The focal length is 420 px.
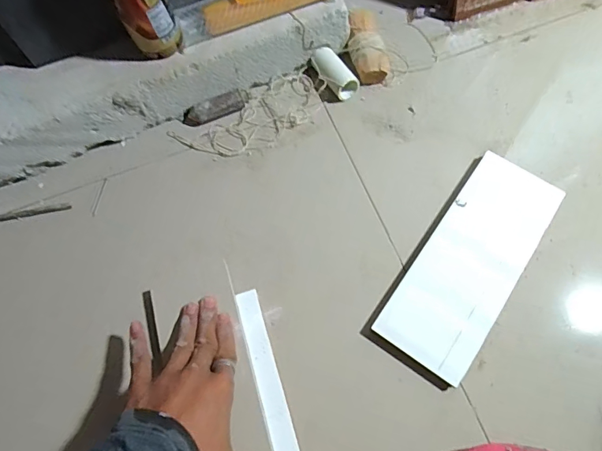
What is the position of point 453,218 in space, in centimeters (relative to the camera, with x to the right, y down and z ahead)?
(16.8, -0.8, 44.9)

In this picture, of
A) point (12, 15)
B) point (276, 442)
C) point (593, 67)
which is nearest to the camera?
point (276, 442)

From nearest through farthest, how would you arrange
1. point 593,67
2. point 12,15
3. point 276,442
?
1. point 276,442
2. point 12,15
3. point 593,67

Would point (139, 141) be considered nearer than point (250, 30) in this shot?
No

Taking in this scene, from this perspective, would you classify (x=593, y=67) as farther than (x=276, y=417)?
Yes

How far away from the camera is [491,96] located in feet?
1.667

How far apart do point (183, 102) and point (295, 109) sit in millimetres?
136

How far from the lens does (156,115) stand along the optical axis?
0.530m

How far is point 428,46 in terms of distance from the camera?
55.0 cm

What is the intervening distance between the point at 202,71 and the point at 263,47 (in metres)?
0.077

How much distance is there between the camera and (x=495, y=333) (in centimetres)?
41.7

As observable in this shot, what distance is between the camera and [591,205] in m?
0.451

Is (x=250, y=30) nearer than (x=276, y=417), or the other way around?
(x=276, y=417)

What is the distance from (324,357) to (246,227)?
17.0 centimetres

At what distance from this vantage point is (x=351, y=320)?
0.440 metres

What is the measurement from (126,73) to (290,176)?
0.213 m

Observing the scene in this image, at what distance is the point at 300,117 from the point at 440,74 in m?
0.190

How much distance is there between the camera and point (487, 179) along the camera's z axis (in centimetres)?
46.1

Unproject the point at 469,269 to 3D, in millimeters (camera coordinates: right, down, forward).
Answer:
(177, 46, 428)

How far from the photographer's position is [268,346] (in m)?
0.434

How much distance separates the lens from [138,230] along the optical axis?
506mm

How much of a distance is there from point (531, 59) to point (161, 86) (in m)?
0.459

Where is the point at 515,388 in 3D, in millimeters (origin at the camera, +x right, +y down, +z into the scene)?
(209, 159, 395)
